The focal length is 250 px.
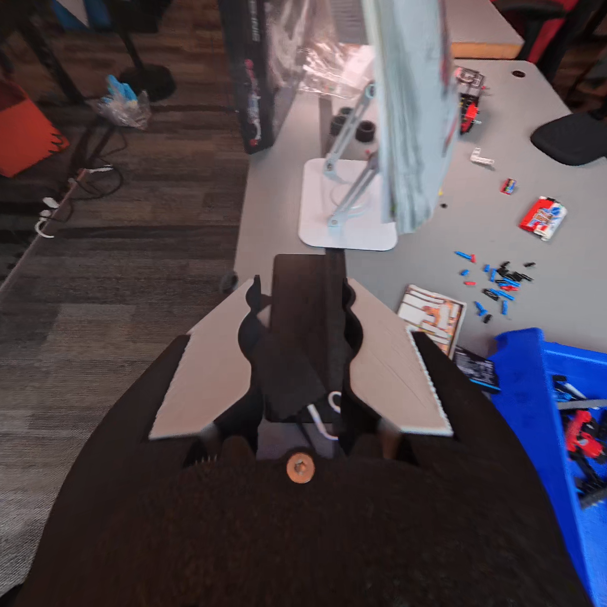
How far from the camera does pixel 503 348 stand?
0.318 metres

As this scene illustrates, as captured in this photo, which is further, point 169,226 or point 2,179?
point 2,179

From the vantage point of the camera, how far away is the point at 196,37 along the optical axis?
7.579ft

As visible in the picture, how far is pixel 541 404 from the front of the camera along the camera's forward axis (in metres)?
0.244

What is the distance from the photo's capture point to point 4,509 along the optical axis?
80.9cm

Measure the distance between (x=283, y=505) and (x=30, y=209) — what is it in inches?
80.33

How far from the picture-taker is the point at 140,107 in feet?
5.614

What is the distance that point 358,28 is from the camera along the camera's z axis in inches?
16.57

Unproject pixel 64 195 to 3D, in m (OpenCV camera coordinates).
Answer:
(-1.294, -0.587, 1.380)

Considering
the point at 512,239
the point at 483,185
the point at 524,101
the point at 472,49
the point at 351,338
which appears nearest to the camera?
the point at 351,338

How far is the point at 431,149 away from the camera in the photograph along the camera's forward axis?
0.692 feet

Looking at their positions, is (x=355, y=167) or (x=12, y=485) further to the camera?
(x=12, y=485)

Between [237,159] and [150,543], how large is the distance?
1.836 m

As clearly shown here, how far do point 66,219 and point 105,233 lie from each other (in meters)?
0.254

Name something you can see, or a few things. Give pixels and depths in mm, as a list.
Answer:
- flat black block (302,328): 368 mm

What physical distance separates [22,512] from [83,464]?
1290mm

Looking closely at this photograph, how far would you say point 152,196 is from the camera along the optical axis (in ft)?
4.704

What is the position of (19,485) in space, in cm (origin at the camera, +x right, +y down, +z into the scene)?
(-93.6, 59.8, 83.8)
